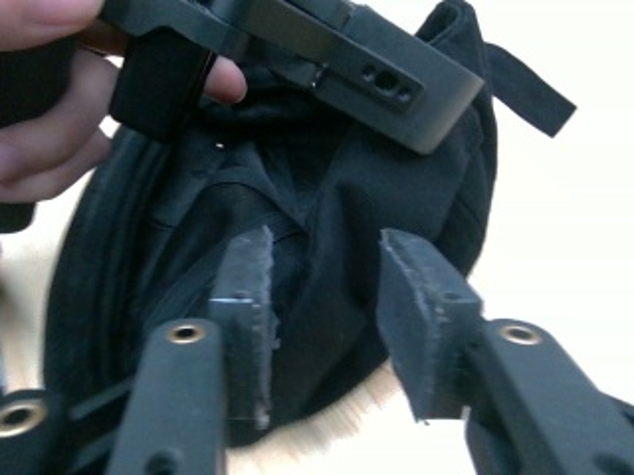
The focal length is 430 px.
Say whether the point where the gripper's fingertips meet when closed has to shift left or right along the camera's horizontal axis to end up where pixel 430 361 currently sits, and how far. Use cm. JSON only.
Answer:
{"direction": "right", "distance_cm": 1.7}

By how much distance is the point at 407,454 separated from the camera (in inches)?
5.75

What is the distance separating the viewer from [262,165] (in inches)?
8.54

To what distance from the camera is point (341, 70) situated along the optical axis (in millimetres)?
104

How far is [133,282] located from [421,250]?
0.484 ft

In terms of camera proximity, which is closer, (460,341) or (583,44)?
(460,341)

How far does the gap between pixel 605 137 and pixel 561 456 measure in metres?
0.245

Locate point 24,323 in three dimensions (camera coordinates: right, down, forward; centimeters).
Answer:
(-13.6, 4.0, 19.1)

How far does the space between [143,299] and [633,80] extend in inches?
12.09

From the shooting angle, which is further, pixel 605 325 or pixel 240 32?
pixel 605 325

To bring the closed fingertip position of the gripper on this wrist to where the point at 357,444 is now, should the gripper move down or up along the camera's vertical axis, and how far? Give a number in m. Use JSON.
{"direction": "down", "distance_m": 0.065}

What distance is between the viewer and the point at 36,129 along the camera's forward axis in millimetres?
110

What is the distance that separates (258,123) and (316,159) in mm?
35

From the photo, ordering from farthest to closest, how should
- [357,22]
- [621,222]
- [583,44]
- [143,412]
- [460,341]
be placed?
[583,44] → [621,222] → [357,22] → [460,341] → [143,412]

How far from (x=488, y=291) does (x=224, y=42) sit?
145 millimetres

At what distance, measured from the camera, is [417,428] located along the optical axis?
15.1 cm

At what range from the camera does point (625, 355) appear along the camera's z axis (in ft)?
0.536

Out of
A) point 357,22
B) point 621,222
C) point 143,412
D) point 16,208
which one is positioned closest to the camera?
point 143,412

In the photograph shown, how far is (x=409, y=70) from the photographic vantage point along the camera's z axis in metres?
0.108

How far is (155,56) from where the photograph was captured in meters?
0.105

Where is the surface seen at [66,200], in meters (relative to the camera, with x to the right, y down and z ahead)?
(-0.148, -0.022, 0.243)

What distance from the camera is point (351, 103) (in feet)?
0.361

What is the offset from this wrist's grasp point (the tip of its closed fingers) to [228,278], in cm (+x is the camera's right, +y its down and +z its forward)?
(-1.8, 0.1, -3.3)

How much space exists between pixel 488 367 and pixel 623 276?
15.7cm

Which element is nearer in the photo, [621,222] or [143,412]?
[143,412]

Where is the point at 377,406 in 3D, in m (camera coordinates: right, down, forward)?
(0.021, 0.061, 0.157)

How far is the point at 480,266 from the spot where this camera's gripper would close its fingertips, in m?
0.107
